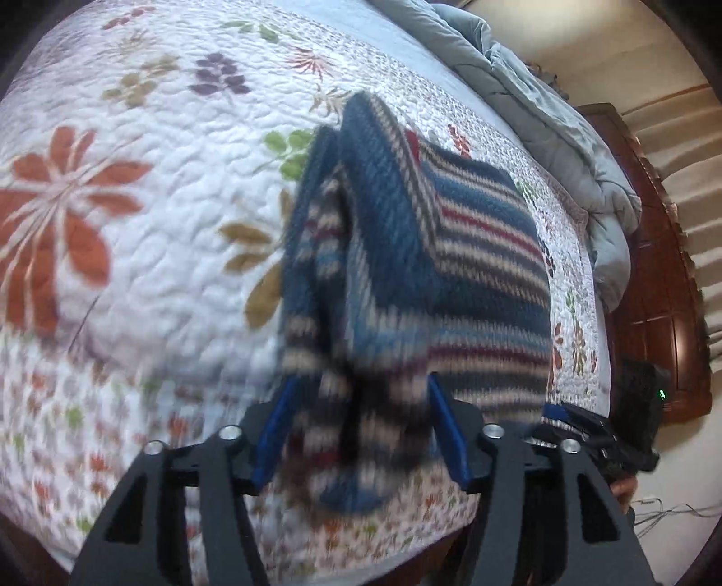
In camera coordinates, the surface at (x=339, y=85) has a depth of 0.268 metres.
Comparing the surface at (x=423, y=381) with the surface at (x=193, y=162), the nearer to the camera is the surface at (x=423, y=381).
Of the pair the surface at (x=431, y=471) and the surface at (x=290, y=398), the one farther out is the surface at (x=431, y=471).
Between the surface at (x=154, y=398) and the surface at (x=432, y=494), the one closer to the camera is the surface at (x=154, y=398).
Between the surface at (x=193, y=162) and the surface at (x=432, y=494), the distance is 0.342 metres.
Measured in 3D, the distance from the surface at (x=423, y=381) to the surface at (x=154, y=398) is 0.143 metres.
